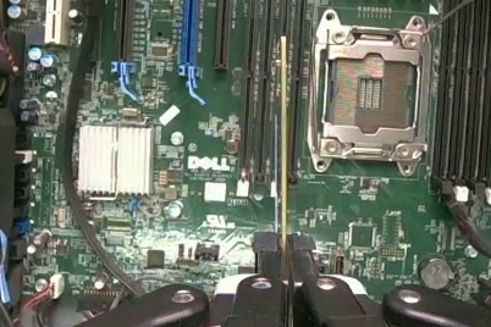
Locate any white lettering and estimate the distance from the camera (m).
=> (205, 161), 0.307m
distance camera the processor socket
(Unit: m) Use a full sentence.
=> Relative to the camera, the processor socket sits at a depth of 0.306m.
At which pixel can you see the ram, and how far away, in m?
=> (298, 73), 0.306m
